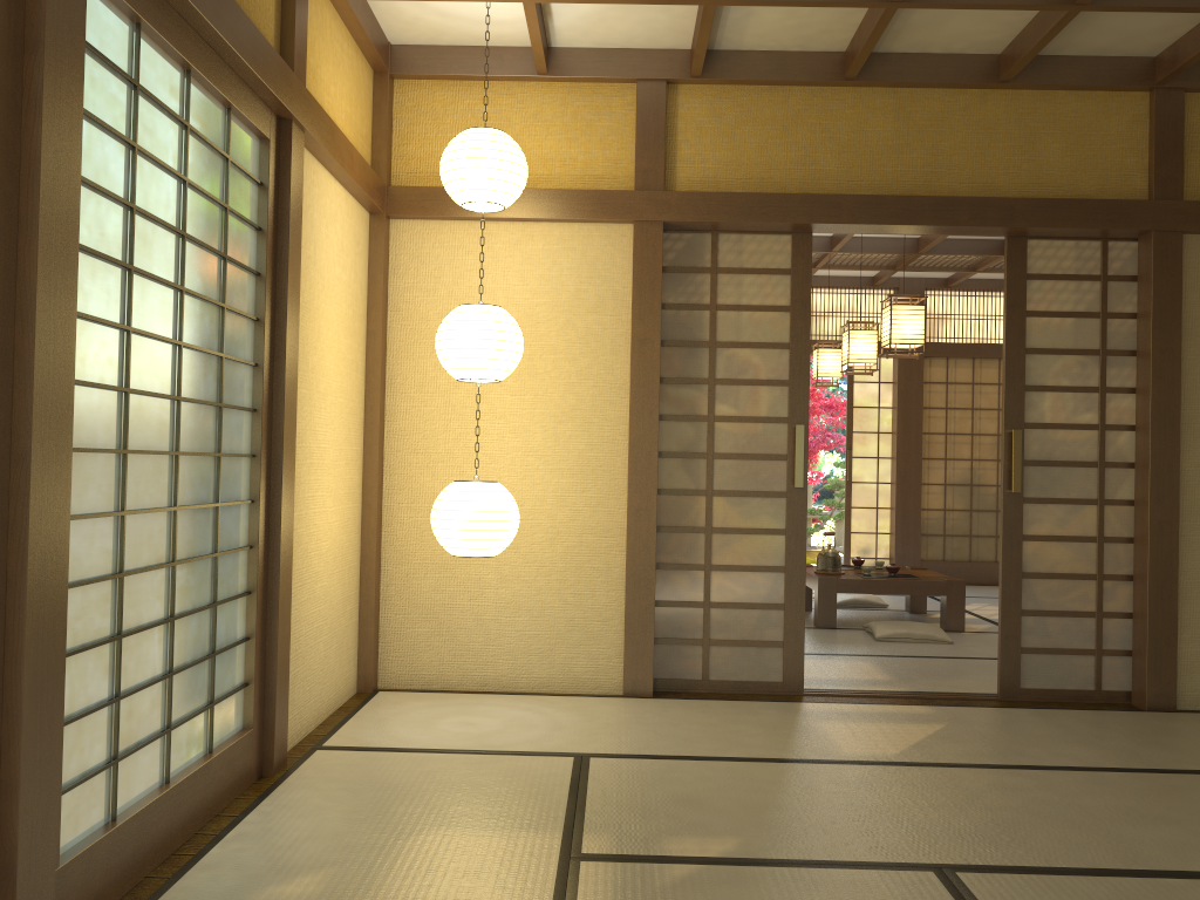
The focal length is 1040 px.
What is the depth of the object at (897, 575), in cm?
730.7
